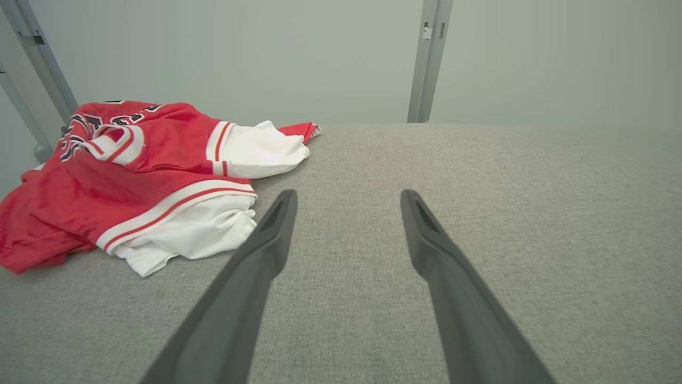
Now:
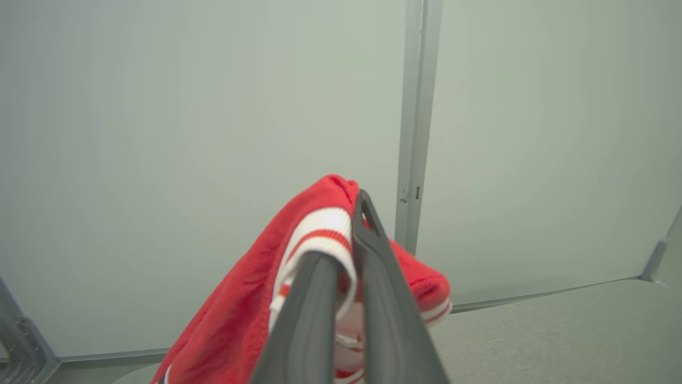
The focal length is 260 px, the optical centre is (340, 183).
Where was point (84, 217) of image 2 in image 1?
[154, 25]
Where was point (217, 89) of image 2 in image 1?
out of view
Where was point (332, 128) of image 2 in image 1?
out of view
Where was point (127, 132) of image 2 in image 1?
out of view
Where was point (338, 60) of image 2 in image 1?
out of view
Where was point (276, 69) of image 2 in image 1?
out of view
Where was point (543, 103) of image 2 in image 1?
out of view
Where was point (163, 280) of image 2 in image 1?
[219, 97]
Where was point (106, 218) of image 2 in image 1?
[172, 27]
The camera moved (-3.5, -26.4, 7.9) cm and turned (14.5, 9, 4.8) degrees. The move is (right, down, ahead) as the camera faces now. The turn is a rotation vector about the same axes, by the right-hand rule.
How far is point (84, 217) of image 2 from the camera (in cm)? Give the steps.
Match in image 1: (154, 25)
Lens distortion: too large to triangulate
Depth ~ 53.3 cm
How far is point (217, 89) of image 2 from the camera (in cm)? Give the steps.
Match in image 1: out of view, so can't triangulate
Depth ~ 49.6 cm
